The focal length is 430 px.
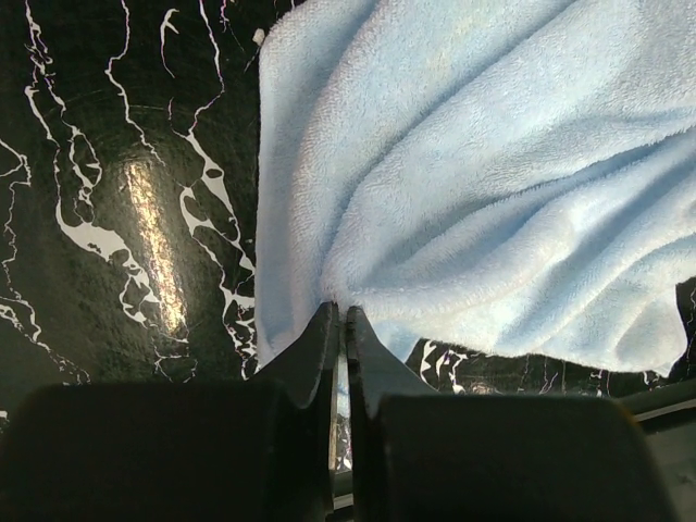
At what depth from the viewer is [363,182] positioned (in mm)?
192

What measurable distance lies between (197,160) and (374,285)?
103 millimetres

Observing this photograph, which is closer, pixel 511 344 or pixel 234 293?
pixel 234 293

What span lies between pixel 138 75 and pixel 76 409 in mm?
194

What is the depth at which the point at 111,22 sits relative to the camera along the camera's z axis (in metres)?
0.178

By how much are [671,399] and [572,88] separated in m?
0.269

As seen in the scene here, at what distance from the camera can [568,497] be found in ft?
0.097

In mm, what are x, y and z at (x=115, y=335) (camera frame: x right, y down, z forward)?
(-120, 36, 215)

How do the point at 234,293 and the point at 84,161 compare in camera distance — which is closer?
the point at 84,161

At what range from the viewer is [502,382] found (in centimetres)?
28.5

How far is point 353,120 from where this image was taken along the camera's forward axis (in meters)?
0.191

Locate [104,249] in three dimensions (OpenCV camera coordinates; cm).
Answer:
(-11.8, -0.7, 20.3)

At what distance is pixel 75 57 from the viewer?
178mm

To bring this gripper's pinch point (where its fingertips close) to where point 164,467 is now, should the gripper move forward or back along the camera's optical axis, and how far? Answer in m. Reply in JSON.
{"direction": "back", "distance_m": 0.116}

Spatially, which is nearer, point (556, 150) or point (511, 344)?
point (556, 150)

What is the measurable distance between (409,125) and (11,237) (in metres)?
0.191

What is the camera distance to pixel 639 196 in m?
0.232

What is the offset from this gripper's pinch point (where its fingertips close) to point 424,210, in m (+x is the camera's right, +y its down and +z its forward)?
(0.038, -0.046, 0.058)

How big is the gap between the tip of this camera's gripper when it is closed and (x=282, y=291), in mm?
64

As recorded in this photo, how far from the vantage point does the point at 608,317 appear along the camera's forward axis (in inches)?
10.00

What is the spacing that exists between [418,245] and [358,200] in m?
0.039

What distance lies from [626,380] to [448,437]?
344 mm

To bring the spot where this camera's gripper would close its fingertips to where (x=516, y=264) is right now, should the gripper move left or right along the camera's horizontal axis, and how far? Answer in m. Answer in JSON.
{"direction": "right", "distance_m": 0.083}

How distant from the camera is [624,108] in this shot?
0.219 m

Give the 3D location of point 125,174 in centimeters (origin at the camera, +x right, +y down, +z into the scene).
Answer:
(-10.4, -4.2, 19.6)
